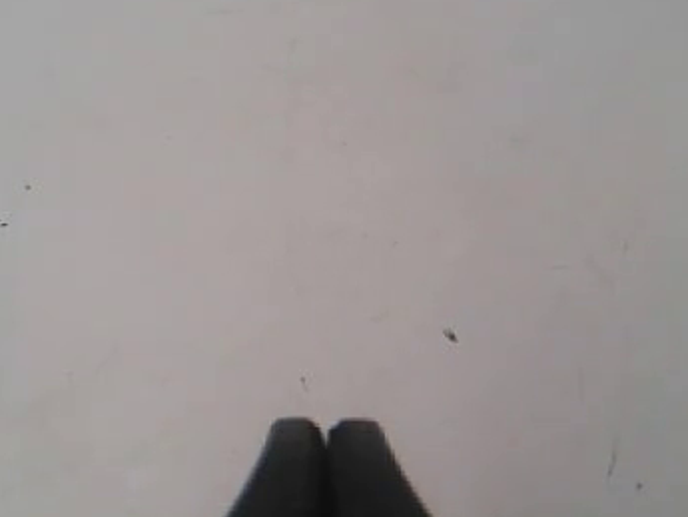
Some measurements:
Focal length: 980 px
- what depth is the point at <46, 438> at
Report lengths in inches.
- 10.5 in.
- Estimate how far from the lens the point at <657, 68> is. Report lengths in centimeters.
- 33.9 cm.
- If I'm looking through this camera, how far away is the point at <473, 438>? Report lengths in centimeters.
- 25.2 cm.
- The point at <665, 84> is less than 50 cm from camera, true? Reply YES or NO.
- YES.
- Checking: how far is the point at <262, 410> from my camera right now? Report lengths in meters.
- 0.264 m.
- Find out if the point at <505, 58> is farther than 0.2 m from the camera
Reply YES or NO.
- YES.
